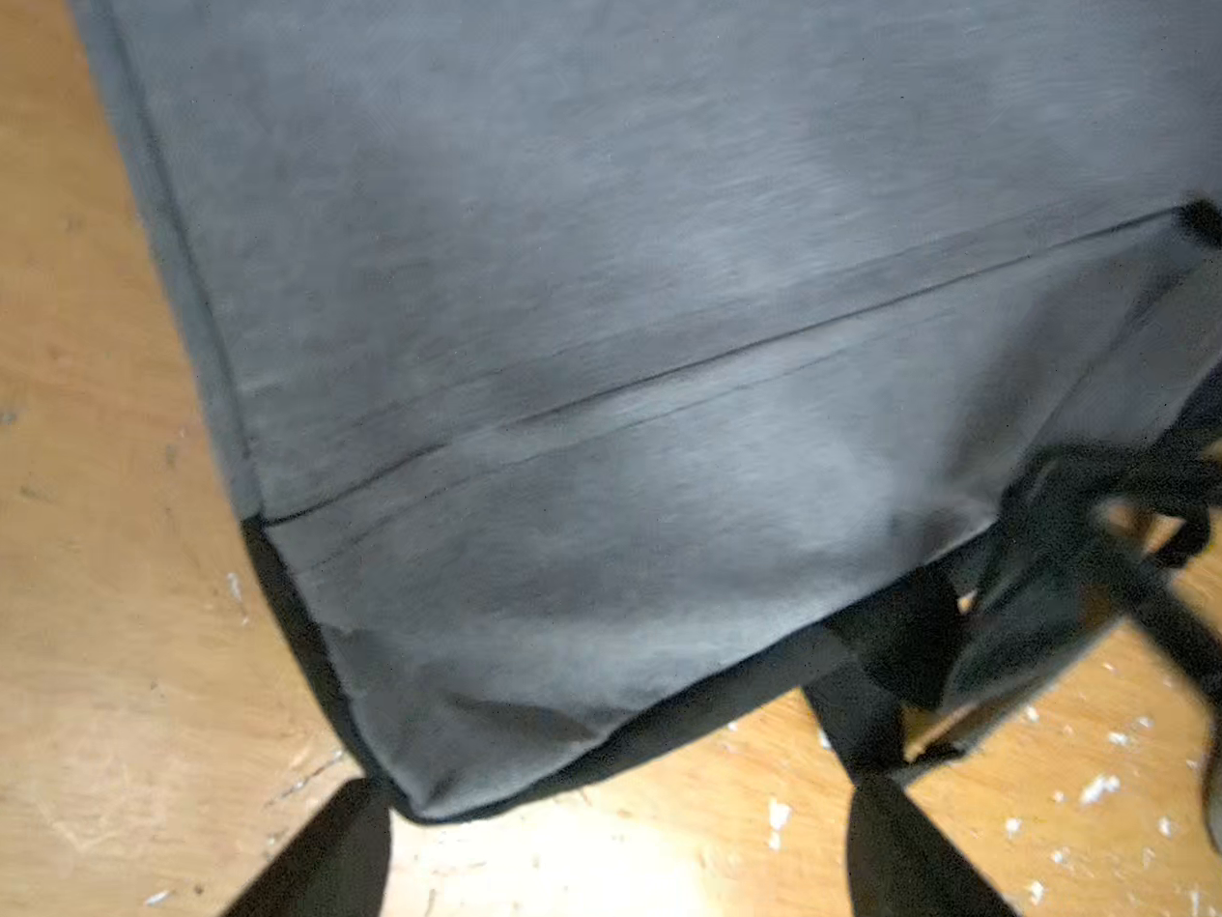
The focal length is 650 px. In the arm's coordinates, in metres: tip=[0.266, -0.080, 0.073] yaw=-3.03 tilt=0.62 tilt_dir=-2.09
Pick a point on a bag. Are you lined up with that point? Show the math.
Bag: pixel (690, 197)
Spot straight below the gripper: (487, 669)
Offset right in the picture ≈ 0.046 m
Offset up in the picture ≈ 0.103 m
Picture right, in the arm's axes = (cos(yaw), sin(yaw)) = (cos(-3.03), sin(-3.03)) = (-0.994, -0.111)
Picture up, in the arm's axes = (-sin(yaw), cos(yaw)) = (0.111, -0.994)
Move = offset right × picture right + offset up × picture up = 0.046 × (-0.994, -0.111) + 0.103 × (0.111, -0.994) = (-0.034, -0.107) m
New position = tip + move = (0.266, -0.080) + (-0.034, -0.107) = (0.232, -0.187) m
Distance to move = √((-0.034)² + (-0.107)²) = 0.112 m
Lined up (within 0.02 m)? 0.112 ≥ 0.02, so no
